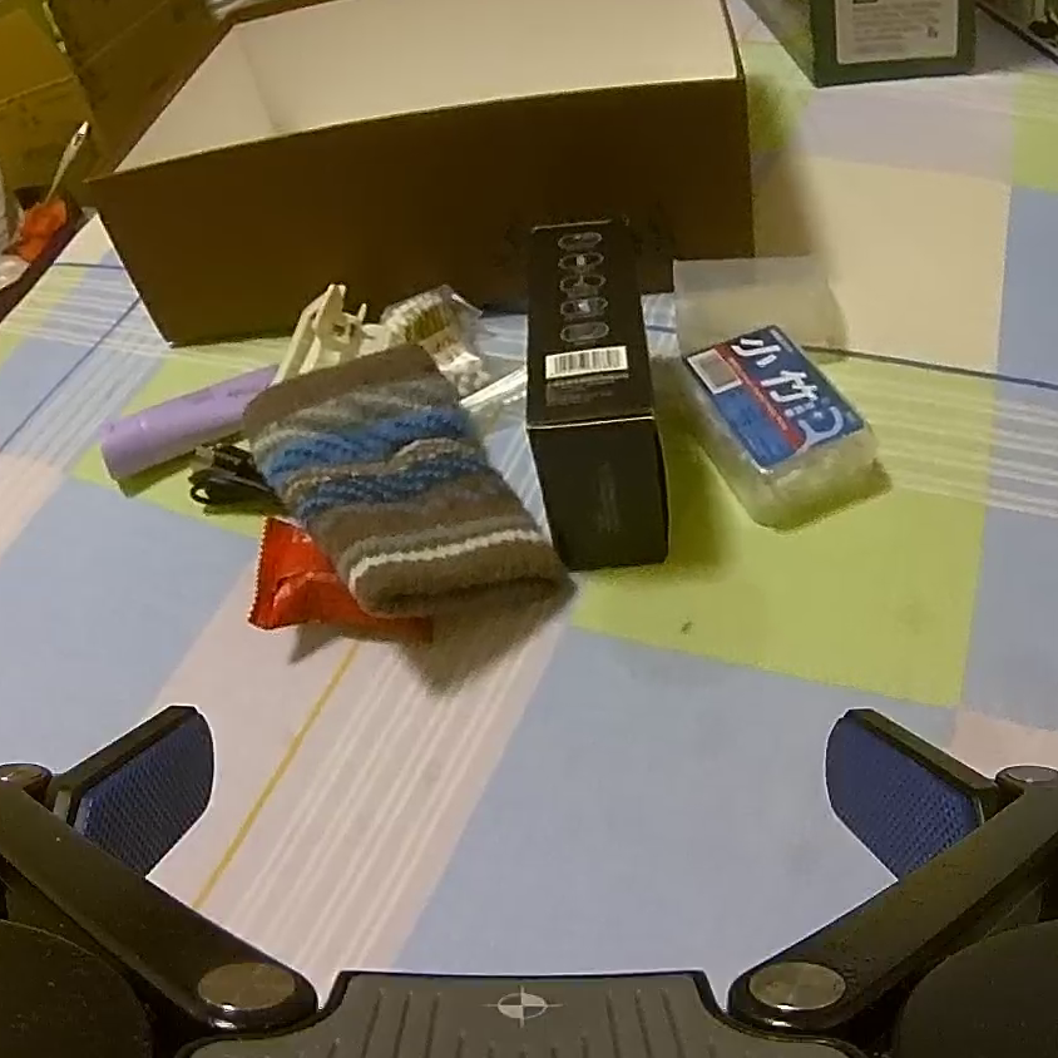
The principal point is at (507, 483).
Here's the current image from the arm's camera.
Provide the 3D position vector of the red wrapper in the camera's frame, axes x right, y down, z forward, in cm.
(-8.3, 3.7, 35.2)
